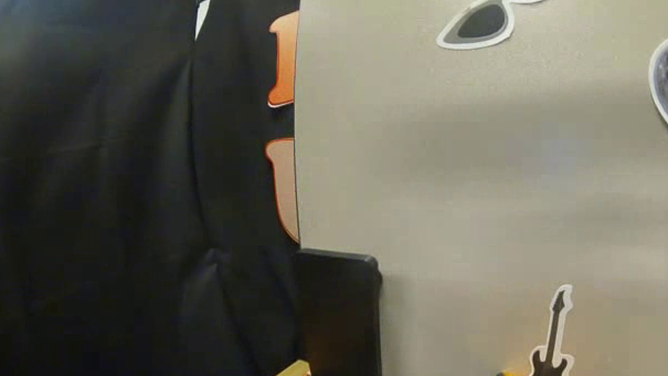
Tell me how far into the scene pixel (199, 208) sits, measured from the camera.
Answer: ~38.5 in.
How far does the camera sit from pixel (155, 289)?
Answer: ~33.7 in.
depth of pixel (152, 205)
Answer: ~35.0 in.
